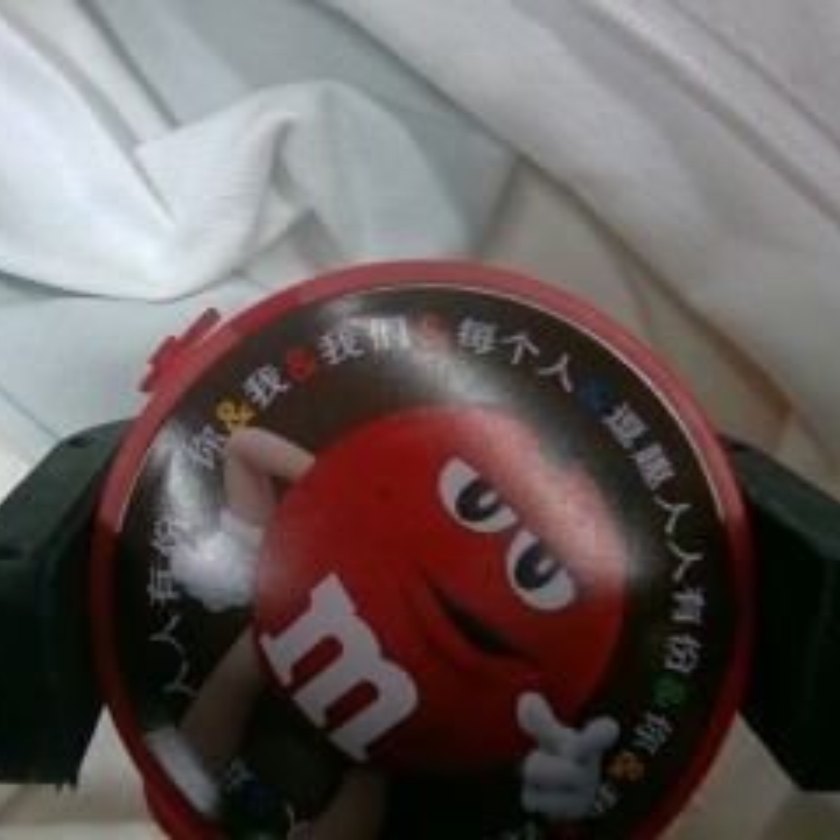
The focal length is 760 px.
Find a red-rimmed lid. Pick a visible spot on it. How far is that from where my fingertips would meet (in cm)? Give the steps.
Where the fingertips would meet: pixel (387, 463), depth ≈ 11.2 cm
Red-rimmed lid: pixel (425, 551), depth ≈ 6.5 cm
Forward = object depth - fingertip depth = 6.5 - 11.2 = -4.7 cm
Right of the fingertips ≈ 0.0 cm
Down from the fingertips ≈ 0.5 cm
Straight-line distance = √(forward² + right² + down²) = √((-4.7)² + 0.0² + 0.5²) = 4.7 cm
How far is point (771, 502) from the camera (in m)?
0.073
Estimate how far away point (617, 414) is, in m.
0.065
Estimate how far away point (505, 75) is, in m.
0.116
